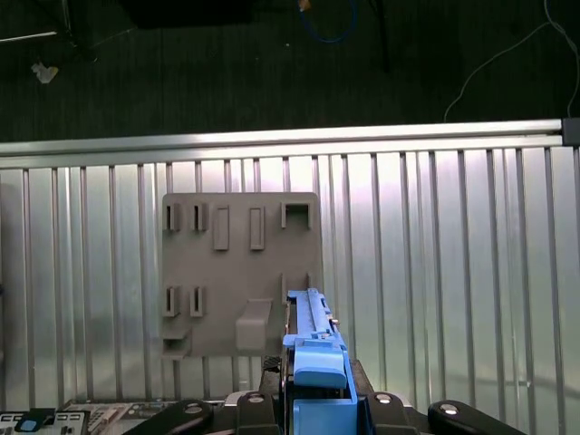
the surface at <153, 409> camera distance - 44.8 centimeters.
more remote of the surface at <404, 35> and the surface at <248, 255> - The surface at <404, 35>.
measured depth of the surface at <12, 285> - 48.4 centimeters.
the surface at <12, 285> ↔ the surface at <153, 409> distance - 25.8 centimeters.
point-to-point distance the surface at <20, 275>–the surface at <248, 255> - 31.6 centimeters.
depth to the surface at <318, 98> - 131.2 centimeters.
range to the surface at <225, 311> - 47.2 centimeters.
